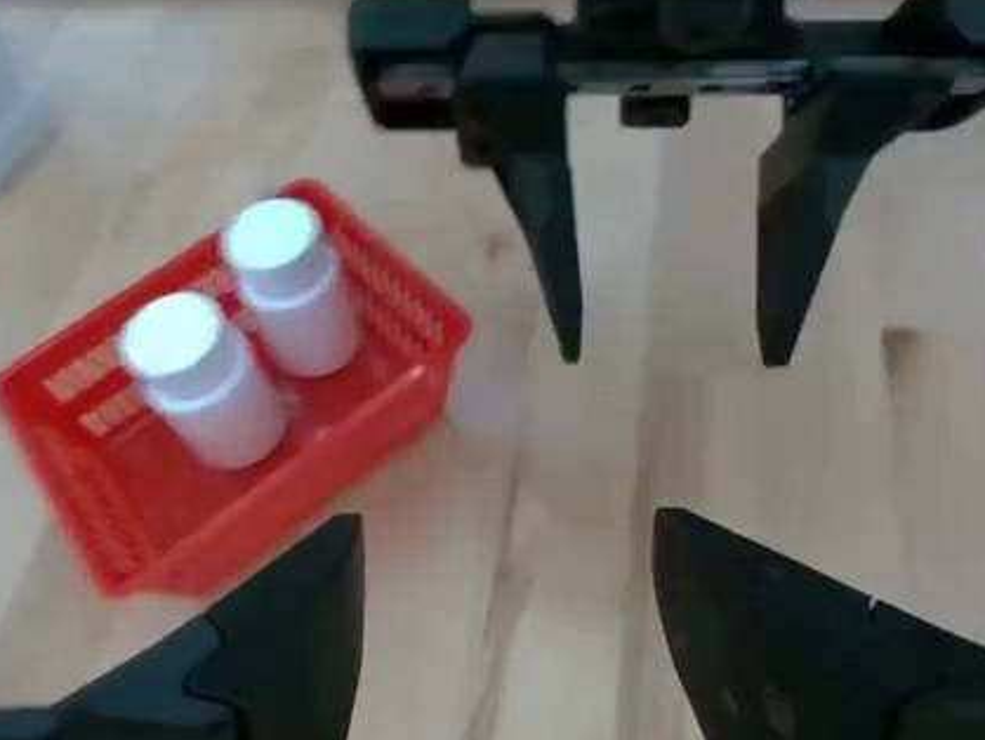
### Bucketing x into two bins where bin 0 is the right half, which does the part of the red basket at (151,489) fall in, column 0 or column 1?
column 1

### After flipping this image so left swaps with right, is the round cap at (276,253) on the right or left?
right

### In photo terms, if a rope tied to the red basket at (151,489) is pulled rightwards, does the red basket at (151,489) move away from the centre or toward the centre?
toward the centre

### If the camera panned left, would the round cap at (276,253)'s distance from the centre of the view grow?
no

